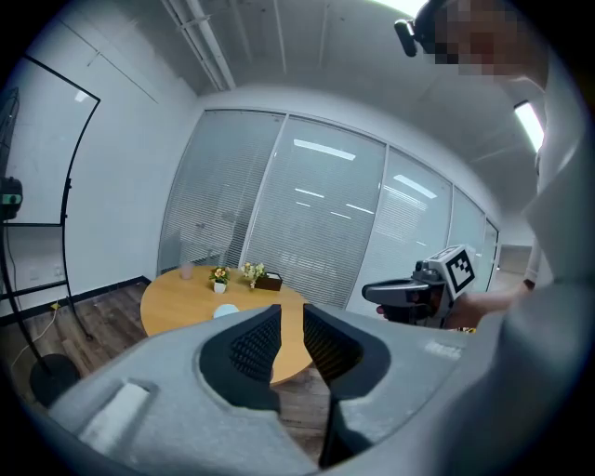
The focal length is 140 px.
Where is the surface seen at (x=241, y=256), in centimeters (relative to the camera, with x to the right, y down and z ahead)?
(-54.6, 19.6, 131.8)

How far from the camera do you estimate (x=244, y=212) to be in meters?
1.320

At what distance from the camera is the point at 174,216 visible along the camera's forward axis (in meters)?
1.350

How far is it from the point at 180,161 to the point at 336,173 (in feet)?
6.098

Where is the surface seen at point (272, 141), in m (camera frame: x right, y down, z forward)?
(-0.251, -0.990, 1.298)

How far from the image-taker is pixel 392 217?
4.247ft

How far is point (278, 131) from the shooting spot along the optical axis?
129.3 cm

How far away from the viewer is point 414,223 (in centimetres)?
129.1

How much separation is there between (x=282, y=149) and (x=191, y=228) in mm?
1303

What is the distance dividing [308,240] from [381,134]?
4.938 ft

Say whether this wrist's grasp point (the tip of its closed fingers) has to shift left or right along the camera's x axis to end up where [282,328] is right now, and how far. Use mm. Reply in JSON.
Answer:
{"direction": "left", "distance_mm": 83}

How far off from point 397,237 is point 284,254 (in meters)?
1.191

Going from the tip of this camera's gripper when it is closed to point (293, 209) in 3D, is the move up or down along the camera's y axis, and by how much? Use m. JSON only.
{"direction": "up", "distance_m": 0.305}

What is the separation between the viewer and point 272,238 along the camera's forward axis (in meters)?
1.320

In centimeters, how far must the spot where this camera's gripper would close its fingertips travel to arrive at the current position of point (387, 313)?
21.0

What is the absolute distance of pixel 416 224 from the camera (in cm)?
129.1

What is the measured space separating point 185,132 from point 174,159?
402 mm

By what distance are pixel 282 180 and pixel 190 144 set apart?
1.346 meters

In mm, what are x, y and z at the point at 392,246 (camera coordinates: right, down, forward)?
(998, 111, 1297)

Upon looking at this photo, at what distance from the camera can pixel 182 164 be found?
1331 mm

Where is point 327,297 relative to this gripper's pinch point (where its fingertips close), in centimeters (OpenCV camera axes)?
(30.0, 55.7, 121.4)

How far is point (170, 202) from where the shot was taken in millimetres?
1347
